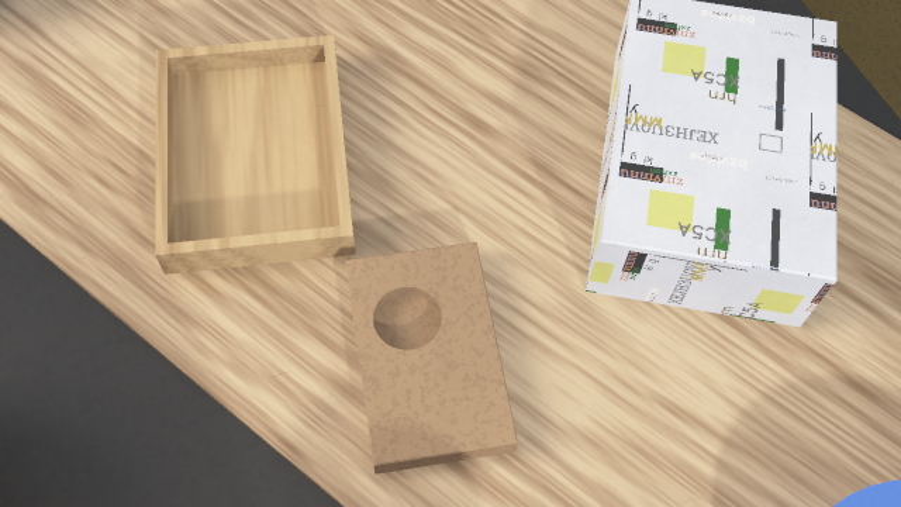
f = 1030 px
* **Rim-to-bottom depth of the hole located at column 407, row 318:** 0.006 metres
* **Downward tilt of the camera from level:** 62°
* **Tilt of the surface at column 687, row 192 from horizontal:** 0°
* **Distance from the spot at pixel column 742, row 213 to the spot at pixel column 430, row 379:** 0.125 metres
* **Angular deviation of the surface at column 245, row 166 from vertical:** 90°
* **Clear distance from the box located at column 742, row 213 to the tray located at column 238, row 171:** 0.089 metres
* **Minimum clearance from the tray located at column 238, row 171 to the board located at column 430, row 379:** 0.007 metres
